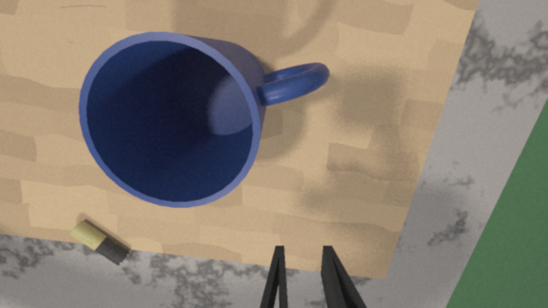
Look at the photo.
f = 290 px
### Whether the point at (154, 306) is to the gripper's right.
Nope

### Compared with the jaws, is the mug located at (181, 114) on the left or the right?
That's left.

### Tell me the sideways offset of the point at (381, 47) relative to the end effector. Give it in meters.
Estimate: 0.069 m right.

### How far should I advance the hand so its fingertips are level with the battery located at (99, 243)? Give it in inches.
About 5.4 in along the axis.

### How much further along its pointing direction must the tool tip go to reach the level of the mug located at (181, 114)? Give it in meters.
It's 0.143 m.

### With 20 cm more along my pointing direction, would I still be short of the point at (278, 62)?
Nope

